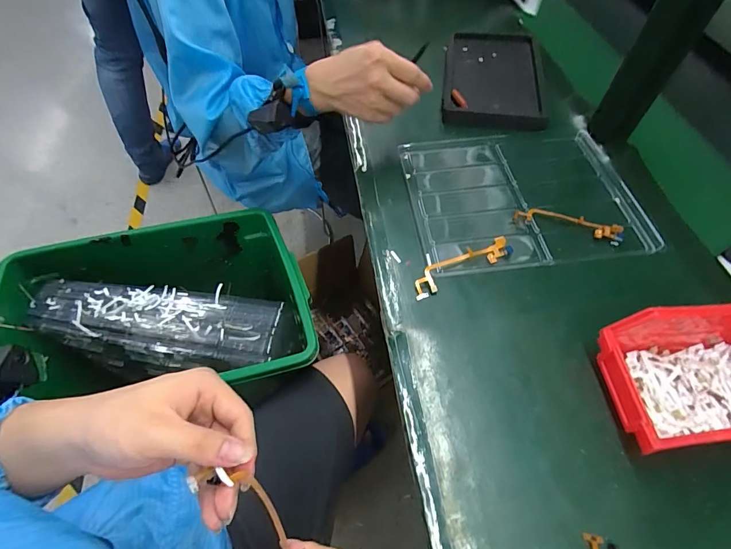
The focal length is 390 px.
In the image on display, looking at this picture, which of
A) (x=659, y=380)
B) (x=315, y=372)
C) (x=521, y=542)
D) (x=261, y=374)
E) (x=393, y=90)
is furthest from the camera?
(x=315, y=372)

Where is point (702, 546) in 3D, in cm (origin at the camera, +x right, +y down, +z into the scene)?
(26.0, 21.0, 29.8)

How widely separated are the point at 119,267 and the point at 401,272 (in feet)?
1.83

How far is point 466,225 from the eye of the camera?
18.71 inches

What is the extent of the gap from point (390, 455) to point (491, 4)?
114.8 centimetres

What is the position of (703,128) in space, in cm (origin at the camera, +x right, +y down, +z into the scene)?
(45.9, -19.8, 52.4)

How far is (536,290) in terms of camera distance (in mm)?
427

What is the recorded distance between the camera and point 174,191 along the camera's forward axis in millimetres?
1599

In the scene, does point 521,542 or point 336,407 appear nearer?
point 521,542

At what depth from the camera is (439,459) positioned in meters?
0.33

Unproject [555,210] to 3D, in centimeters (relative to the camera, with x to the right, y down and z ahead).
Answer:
(24.3, -8.2, 49.4)

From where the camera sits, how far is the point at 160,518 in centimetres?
38.2

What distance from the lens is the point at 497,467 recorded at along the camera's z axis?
330 mm

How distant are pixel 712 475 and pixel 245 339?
1.816ft

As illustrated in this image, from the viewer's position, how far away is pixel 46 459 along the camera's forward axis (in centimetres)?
24.9

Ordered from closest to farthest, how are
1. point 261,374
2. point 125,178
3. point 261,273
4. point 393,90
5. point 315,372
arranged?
point 393,90 < point 261,374 < point 315,372 < point 261,273 < point 125,178

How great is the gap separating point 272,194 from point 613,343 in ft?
2.60

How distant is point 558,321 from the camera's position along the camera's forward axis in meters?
0.41

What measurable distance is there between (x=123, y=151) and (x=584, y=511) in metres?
1.80

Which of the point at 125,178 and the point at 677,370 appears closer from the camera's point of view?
the point at 677,370

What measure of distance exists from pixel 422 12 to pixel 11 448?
3.937ft

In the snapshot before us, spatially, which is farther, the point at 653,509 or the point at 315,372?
the point at 315,372

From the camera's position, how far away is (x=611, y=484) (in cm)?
32.3
